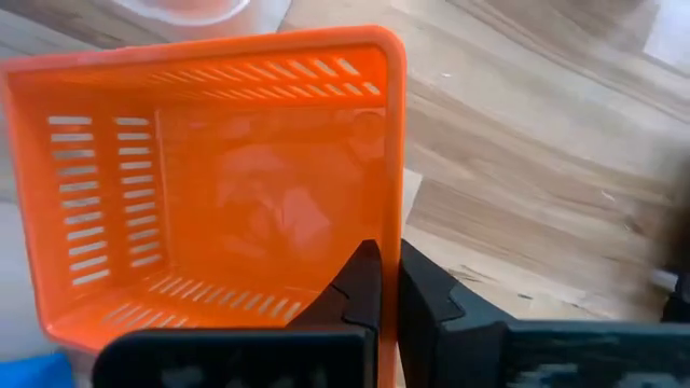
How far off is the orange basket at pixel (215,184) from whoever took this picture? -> About 186 mm from the camera.
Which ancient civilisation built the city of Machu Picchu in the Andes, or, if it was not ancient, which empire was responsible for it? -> Machu Picchu was built by the Inca Empire in the fifteenth century.
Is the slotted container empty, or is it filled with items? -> The slotted container appears to be empty.
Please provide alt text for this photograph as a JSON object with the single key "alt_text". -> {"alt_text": "A plastic container with slotted sides, seen from above beside a wood-patterned surface, with a dark gripper at its rim."}
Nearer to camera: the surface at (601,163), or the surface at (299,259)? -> Pretty sure it's the surface at (299,259).
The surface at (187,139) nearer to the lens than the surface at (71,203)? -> No.
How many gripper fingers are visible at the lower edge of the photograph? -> Two gripper fingers are visible at the lower edge of the photograph.
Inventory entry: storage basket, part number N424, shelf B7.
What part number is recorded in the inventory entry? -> The part number recorded in the inventory entry is N424.
